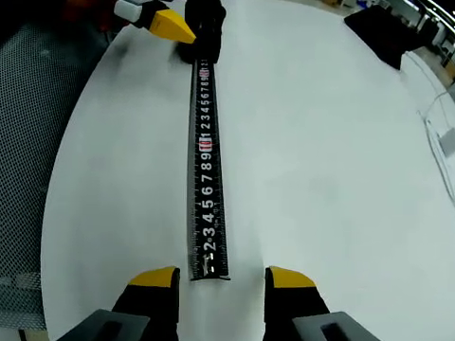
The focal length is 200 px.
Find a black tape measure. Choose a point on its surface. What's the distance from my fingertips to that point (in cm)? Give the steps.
Where the fingertips would meet: at (227, 259), depth: about 12.5 cm
Black tape measure: at (208, 257), depth: about 12.1 cm
Ahead = object depth - fingertip depth = 12.1 - 12.5 = -0.4 cm
Right of the fingertips: about -1.3 cm
Down from the fingertips: about -0.4 cm
Distance = sqrt(ahead^2 + right^2 + down^2) = sqrt((-0.4)^2 + (-1.3)^2 + (-0.4)^2) = 1.4 cm
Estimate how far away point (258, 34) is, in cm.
26.0
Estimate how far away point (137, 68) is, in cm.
22.1
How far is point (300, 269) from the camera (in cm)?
13.2
